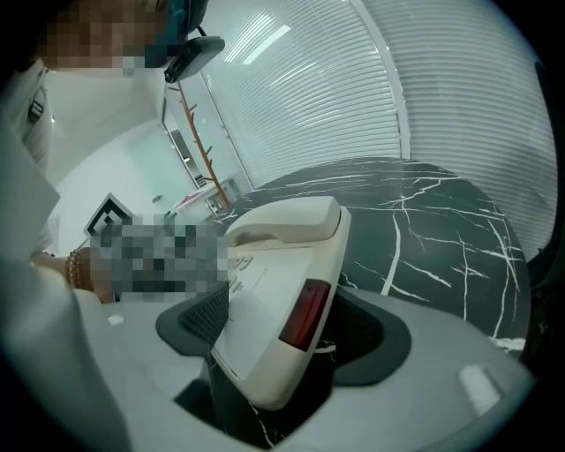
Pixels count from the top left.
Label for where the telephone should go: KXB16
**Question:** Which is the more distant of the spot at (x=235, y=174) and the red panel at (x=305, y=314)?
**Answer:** spot at (x=235, y=174)

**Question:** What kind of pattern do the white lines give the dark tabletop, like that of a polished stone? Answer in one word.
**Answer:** Marbled

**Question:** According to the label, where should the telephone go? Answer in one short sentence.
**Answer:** The telephone should go to KXB16.

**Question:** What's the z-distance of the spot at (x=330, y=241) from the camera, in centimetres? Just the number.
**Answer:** 8.7

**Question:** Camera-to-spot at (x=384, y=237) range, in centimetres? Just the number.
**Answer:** 17.7

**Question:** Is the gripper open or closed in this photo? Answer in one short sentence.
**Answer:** The gripper is open, with its jaws apart.

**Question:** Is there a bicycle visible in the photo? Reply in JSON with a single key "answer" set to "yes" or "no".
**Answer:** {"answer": "no"}

